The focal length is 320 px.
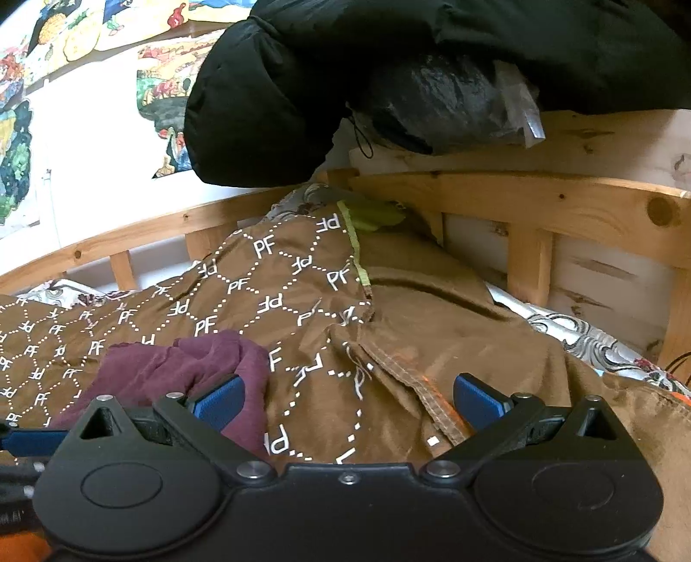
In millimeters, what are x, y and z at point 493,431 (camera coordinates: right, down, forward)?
(36, 33, 71)

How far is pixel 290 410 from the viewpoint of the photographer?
241mm

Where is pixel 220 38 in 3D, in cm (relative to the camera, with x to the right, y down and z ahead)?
(-19.6, -39.7, 34.2)

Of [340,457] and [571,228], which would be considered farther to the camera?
[571,228]

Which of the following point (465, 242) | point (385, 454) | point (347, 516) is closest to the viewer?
point (347, 516)

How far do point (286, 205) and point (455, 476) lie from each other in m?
0.54

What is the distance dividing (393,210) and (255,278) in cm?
21.6

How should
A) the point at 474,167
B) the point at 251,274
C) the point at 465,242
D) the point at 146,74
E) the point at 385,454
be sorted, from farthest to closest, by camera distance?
the point at 146,74, the point at 251,274, the point at 465,242, the point at 474,167, the point at 385,454

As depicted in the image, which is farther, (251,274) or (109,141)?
(109,141)

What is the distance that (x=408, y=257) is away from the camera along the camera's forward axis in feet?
1.22

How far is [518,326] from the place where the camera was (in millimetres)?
239

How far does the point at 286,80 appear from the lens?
326 millimetres

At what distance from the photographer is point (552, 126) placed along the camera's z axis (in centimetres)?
23.0

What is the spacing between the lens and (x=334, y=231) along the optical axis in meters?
0.43

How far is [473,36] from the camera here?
0.15 m

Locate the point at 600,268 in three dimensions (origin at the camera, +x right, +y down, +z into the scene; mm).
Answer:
(232, -29, 233)

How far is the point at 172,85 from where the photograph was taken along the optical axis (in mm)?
536

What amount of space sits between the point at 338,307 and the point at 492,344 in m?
0.17

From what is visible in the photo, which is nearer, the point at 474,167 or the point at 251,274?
the point at 474,167

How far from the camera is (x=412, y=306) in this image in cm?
30.3

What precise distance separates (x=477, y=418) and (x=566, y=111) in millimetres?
286

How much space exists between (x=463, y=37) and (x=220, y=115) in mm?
319

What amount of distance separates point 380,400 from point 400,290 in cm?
17.6
